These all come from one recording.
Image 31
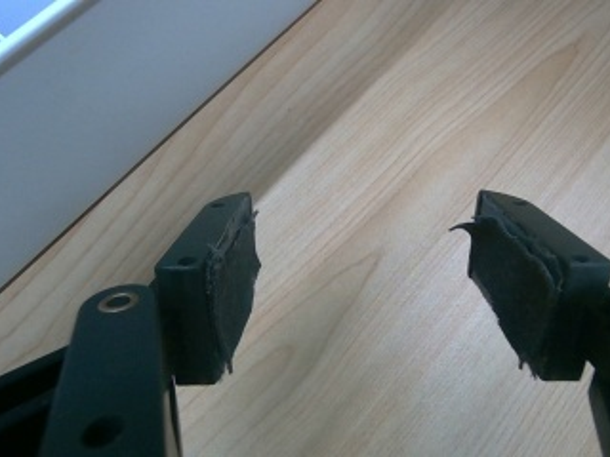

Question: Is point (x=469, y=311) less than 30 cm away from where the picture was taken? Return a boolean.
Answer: true

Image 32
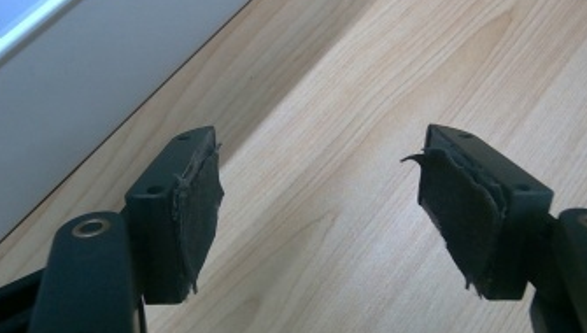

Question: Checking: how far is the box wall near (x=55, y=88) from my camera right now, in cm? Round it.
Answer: 11

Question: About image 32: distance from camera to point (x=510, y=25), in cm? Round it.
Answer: 20

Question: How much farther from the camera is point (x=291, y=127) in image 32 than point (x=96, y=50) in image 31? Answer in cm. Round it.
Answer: 6

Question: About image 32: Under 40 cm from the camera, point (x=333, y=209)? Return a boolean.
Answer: true

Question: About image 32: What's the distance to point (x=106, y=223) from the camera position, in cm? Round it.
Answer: 7

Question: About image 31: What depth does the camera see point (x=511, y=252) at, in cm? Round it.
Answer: 9

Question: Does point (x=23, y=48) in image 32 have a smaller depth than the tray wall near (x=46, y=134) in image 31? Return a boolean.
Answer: true

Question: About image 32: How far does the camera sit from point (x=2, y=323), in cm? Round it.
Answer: 6

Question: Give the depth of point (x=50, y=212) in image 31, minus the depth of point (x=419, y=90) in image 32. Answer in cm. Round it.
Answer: -4

